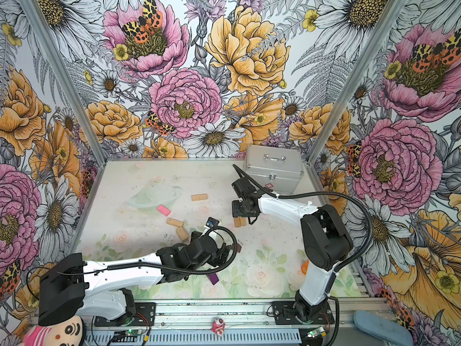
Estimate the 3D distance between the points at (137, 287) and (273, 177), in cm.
73.0
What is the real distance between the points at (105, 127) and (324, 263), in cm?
107.7
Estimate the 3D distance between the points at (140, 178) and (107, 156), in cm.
27.6
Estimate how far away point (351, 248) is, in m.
0.517
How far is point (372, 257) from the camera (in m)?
0.849
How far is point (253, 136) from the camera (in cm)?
116.3
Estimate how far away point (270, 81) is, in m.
0.945
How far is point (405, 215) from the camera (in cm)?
71.2
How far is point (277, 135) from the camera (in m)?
1.160
